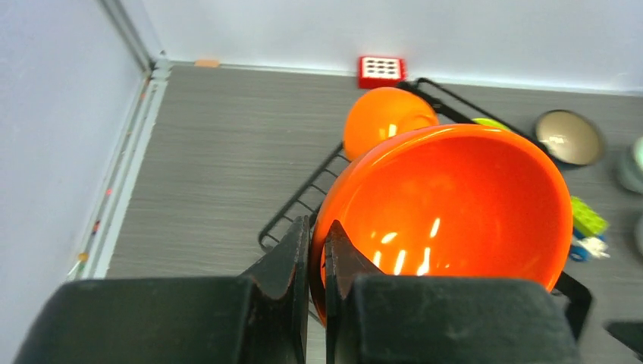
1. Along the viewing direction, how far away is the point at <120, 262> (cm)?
53.2 cm.
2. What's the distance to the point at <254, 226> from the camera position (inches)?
22.4 in.
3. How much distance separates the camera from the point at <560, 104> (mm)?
720 mm.
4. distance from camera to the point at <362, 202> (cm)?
15.3 cm.
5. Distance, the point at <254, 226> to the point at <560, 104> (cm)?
71.1 cm.
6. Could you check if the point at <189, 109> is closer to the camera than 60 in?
Yes.
